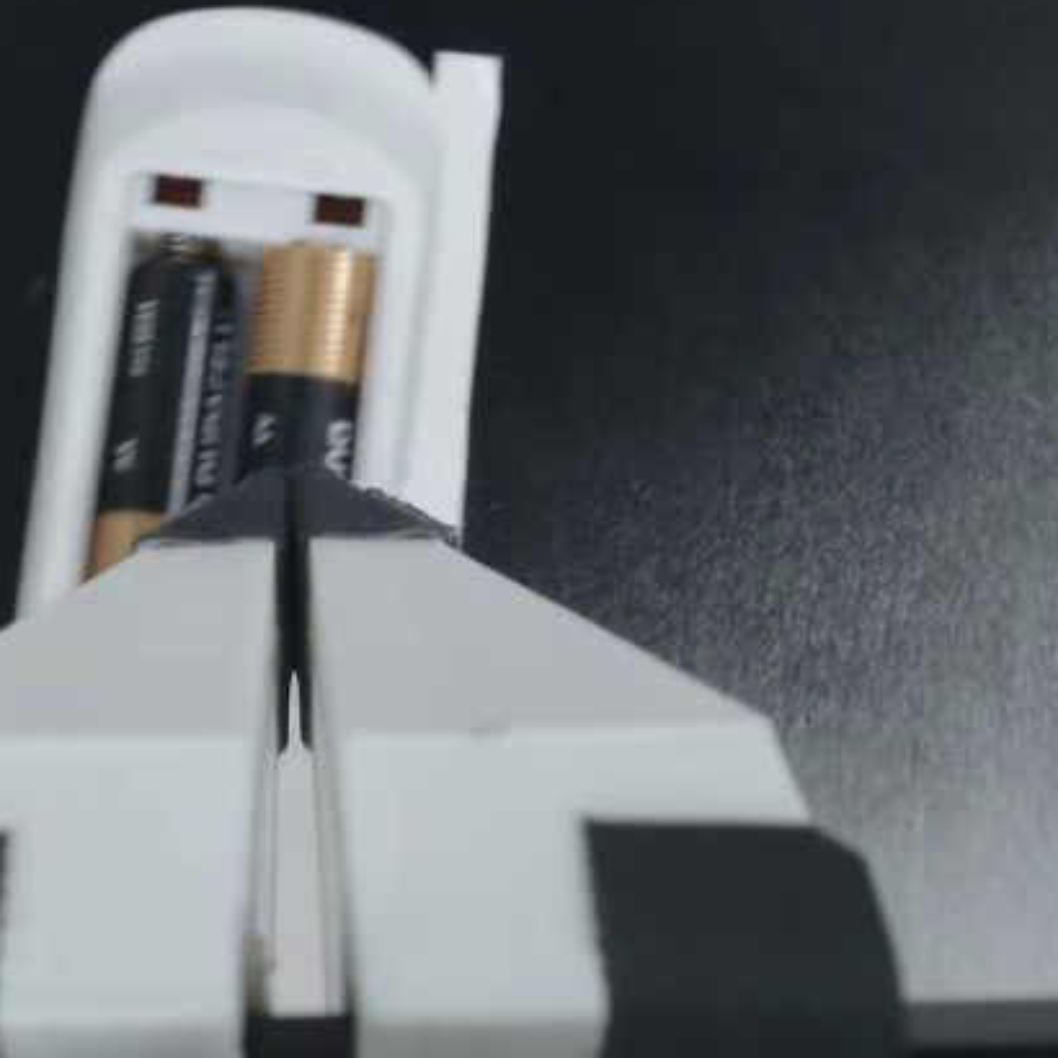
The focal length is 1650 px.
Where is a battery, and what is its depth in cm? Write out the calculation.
Pixel: (310, 290)
Endpoints: (248, 353), (361, 366)
Apparent size = √((361 − 248)² + (366 − 353)²) = 114 px
True size ≈ 1.3 cm
Depth = focal length × true size / apparent size = 1650 × 1.3 / 114 = 18.8 cm
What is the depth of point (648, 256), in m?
0.226
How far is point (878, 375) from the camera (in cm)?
22.4
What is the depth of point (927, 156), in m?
0.231
